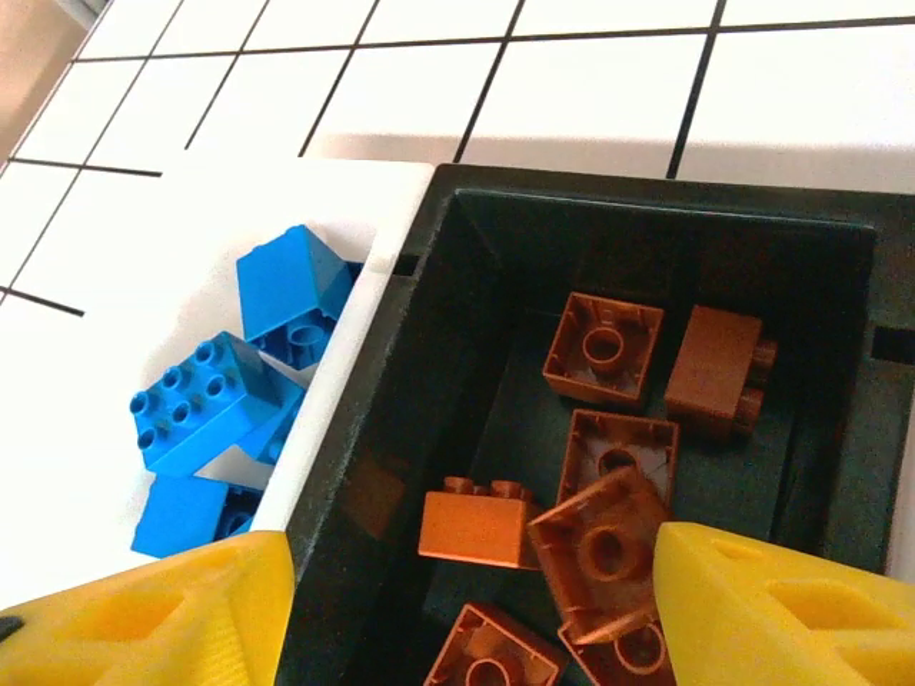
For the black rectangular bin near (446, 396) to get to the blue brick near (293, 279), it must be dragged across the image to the left.
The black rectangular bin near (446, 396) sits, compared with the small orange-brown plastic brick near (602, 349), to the left in the photo.
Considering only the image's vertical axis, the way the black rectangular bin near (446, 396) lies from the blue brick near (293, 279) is down.
